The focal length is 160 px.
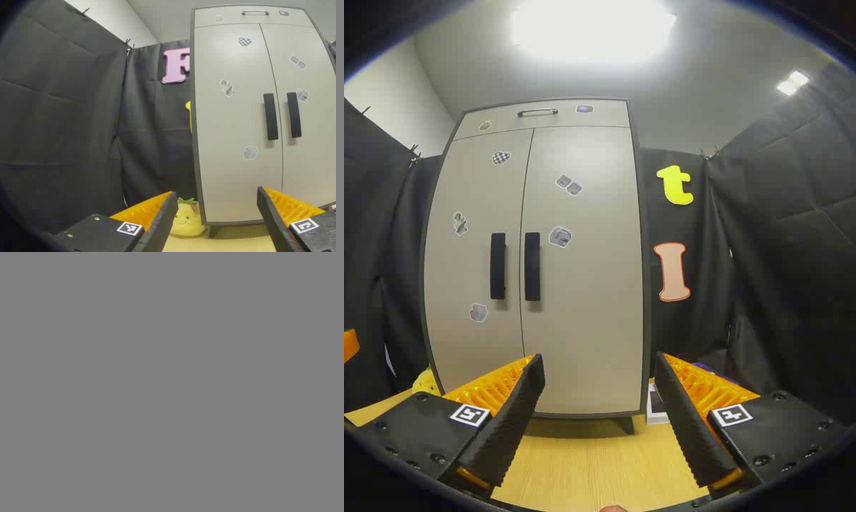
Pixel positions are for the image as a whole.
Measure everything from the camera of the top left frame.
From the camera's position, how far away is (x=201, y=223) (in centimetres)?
47.5

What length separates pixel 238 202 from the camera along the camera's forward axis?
0.42 meters

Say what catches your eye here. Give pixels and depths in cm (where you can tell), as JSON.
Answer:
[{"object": "shoe cabinet", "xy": [244, 130], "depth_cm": 42.8}, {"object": "yellow plush toy", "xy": [186, 222], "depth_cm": 53.5}, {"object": "shallow top panel", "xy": [252, 16], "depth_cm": 42.1}, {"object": "small square black-and-white marker", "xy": [130, 227]}]

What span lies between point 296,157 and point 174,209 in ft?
1.36

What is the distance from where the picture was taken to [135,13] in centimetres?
207.7

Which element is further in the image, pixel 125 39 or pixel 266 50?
pixel 125 39

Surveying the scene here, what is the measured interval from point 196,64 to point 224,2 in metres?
2.42

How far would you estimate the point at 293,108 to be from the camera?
323 mm

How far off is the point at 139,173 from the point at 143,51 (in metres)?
1.15

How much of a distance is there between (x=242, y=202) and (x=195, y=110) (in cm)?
38.5

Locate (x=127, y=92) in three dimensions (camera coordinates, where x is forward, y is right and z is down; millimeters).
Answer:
(1194, -329, -285)

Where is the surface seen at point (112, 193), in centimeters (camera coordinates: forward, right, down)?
(95.3, -42.1, 52.4)

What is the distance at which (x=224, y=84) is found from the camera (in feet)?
1.50

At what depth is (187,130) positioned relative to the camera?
1.09 metres

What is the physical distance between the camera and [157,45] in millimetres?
1244

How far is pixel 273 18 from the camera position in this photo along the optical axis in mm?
384

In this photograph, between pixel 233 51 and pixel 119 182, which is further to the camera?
pixel 119 182

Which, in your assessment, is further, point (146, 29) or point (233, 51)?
point (146, 29)
